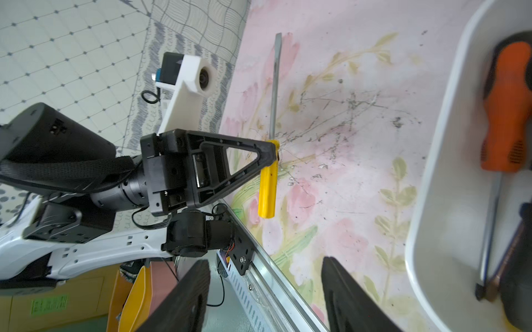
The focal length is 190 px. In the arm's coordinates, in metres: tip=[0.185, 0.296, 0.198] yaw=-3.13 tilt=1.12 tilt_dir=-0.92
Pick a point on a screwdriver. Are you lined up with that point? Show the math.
Screwdriver: pixel (268, 172)
Spot straight below the gripper: (396, 251)
Offset right in the image ≈ -0.041 m
Offset up in the image ≈ 0.064 m
Image right, in the arm's axes = (cos(yaw), sin(yaw)) = (cos(-3.13), sin(-3.13)) = (-1.000, -0.012)
Image up, in the arm's axes = (-sin(yaw), cos(yaw)) = (0.012, -1.000)
Move = offset right × image right + offset up × image up = -0.041 × (-1.000, -0.012) + 0.064 × (0.012, -1.000) = (0.042, -0.064) m
Target = tip + move = (0.185, 0.296) + (0.042, -0.064) = (0.227, 0.232) m
Distance to move = √(0.042² + (-0.064)²) = 0.077 m
Lined up (within 0.02 m)? 0.077 ≥ 0.02, so no
